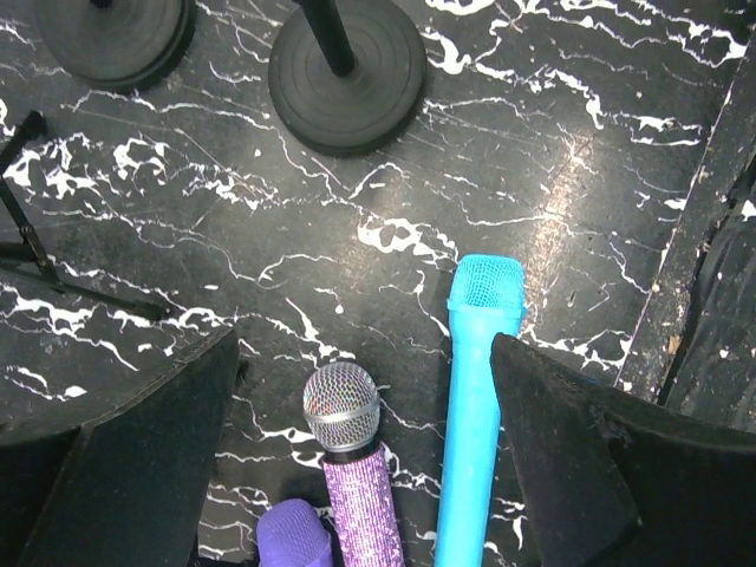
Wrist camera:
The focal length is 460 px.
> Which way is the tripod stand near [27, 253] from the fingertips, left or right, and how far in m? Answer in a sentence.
Seen from the wrist camera, the tripod stand near [27, 253] is offset from the fingertips by 0.241 meters to the left.
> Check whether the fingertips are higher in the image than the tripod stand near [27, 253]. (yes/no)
No.
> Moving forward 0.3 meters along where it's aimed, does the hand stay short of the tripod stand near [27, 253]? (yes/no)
no
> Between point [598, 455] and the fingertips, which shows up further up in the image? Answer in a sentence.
In the image, the fingertips appear further up.
